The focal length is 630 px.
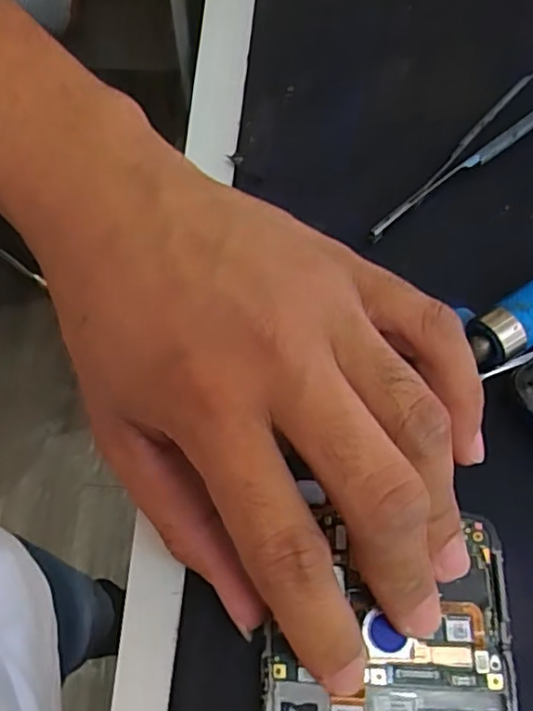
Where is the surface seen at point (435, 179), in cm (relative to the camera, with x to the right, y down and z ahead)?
(6.4, -6.7, 24.5)

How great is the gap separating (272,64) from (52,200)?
0.423 ft

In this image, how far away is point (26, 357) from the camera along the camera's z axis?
1.307m

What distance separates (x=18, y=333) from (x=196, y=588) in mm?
1247

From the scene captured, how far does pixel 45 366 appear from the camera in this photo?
129.3cm

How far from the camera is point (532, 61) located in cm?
27.4

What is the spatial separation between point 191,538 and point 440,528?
69 mm

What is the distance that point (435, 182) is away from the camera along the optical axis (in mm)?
244

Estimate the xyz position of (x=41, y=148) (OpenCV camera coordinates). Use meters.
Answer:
(-0.069, -0.064, 0.192)

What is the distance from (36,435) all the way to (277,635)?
1181mm

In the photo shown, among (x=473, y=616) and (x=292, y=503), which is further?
(x=473, y=616)

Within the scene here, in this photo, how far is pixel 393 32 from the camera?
0.286m

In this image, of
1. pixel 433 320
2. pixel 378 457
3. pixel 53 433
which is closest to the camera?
pixel 378 457

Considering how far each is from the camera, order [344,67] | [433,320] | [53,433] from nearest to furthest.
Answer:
[433,320] → [344,67] → [53,433]

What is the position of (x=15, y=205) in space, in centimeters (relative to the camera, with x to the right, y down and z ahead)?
(-7.9, -4.7, 19.4)

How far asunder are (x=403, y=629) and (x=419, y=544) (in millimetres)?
39

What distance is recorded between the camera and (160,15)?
3.796 ft

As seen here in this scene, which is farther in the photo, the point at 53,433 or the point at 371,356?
the point at 53,433

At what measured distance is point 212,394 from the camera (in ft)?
0.494

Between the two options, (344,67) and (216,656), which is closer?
(216,656)

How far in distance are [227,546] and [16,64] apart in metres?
0.158

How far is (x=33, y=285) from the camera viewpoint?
132.5cm

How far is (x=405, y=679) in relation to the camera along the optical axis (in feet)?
0.591
